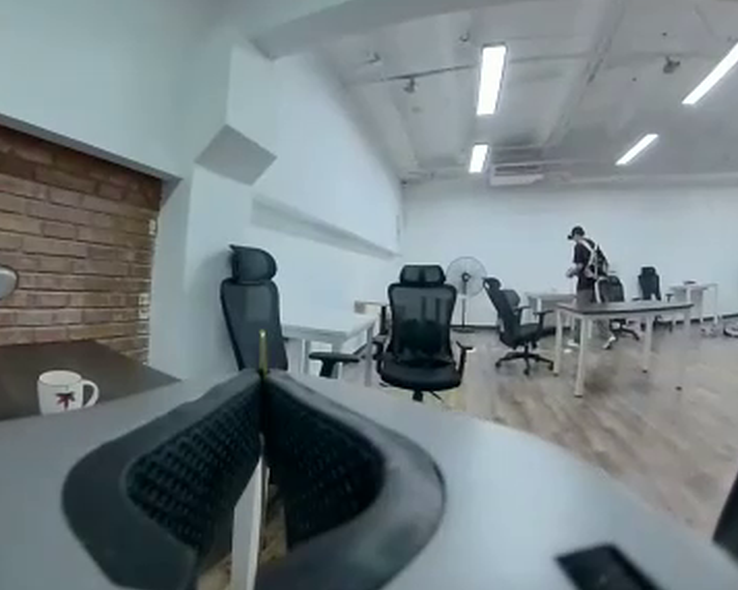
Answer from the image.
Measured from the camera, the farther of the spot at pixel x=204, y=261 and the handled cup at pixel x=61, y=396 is the spot at pixel x=204, y=261.
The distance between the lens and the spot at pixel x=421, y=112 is 12 feet.
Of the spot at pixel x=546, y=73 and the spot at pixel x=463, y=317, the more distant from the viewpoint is the spot at pixel x=463, y=317.
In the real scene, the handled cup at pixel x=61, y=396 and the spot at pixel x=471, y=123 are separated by 15 feet, point to point.
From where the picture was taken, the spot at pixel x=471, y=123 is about 12 feet away.
